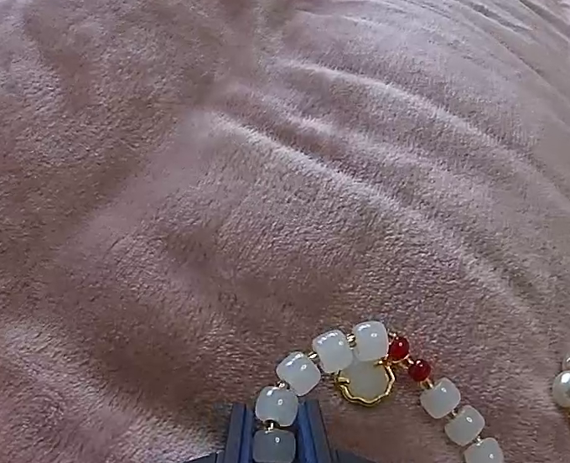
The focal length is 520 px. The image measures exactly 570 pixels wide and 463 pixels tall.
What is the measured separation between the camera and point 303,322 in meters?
0.135

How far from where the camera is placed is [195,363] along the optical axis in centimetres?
12.1

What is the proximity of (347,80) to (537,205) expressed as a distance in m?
0.098

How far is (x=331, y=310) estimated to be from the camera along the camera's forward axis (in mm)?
139

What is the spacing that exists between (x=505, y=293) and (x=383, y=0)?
0.743 ft

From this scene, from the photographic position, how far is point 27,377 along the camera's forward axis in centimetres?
10.9

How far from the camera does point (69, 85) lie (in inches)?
7.22

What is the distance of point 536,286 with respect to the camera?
164mm

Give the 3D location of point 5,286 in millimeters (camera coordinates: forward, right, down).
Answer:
(128, -77, 14)

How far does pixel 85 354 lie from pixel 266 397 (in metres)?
0.046

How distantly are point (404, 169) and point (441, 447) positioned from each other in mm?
101

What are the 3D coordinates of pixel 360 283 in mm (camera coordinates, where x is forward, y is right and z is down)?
(147, 22, 15)

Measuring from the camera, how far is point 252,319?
132 mm

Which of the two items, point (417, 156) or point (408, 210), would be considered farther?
point (417, 156)

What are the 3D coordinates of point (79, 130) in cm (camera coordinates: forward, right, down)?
(17.1, -7.2, -3.7)

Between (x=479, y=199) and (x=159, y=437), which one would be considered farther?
(x=479, y=199)

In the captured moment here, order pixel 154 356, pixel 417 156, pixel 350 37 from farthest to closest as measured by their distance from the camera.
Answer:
1. pixel 350 37
2. pixel 417 156
3. pixel 154 356

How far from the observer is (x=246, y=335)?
12.9cm

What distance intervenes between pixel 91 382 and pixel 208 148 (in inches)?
3.82

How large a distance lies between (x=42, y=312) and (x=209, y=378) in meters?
0.049

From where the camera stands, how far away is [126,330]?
0.124 m

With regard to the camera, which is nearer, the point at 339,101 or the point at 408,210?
the point at 408,210

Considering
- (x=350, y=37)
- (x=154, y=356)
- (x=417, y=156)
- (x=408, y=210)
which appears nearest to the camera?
(x=154, y=356)
